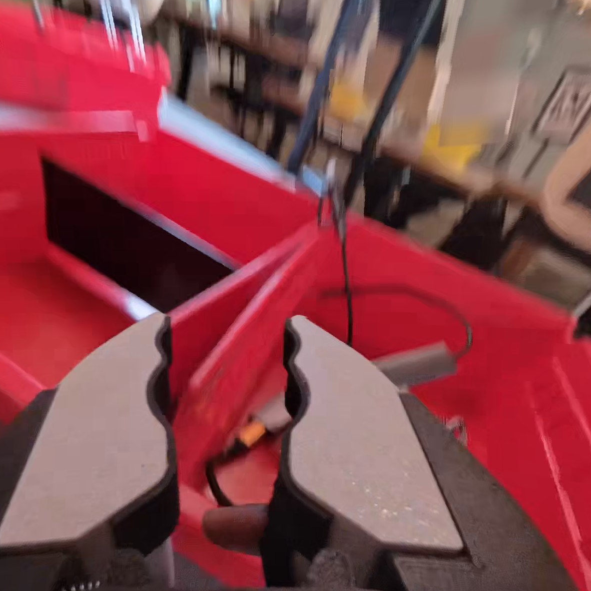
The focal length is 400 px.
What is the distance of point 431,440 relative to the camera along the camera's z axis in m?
0.084

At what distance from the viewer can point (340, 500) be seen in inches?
2.65

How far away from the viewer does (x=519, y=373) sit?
370mm

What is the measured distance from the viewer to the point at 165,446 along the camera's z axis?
2.85 inches

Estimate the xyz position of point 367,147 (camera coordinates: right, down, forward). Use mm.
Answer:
(239, -514, 1600)

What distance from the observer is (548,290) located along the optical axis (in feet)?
11.514

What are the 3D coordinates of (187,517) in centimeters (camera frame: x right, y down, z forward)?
(-4.1, 8.5, 13.9)

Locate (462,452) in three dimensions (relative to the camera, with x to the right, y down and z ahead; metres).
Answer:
(0.032, 0.032, 0.082)

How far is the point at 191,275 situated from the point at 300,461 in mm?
222

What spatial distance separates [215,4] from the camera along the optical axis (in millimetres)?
2839

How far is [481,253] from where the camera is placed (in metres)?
2.082

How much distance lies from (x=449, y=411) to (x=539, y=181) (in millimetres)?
2847

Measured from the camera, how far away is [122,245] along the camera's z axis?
0.294 meters

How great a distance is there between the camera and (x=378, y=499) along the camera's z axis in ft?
0.226

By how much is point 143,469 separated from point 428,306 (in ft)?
1.104
